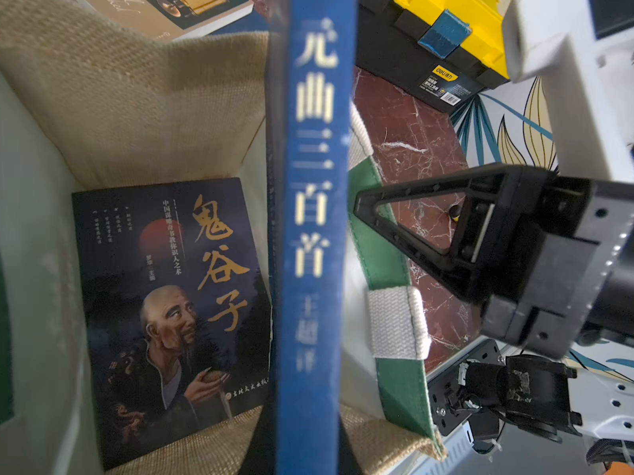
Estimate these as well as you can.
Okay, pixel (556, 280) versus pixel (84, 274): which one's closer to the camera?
pixel (556, 280)
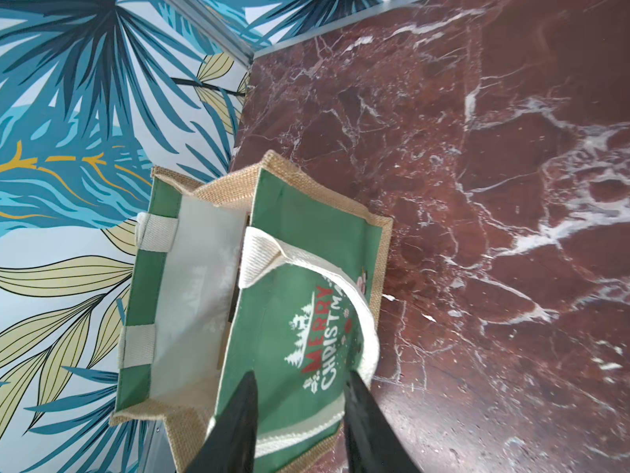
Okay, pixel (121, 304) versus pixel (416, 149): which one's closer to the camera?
pixel (416, 149)
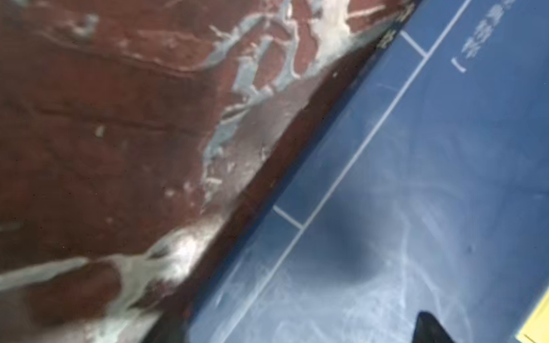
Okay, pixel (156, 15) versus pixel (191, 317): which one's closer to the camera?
pixel (156, 15)
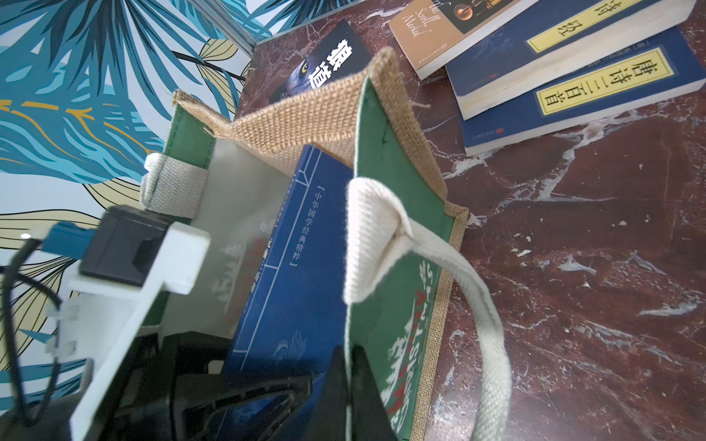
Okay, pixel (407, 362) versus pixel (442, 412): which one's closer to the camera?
pixel (407, 362)
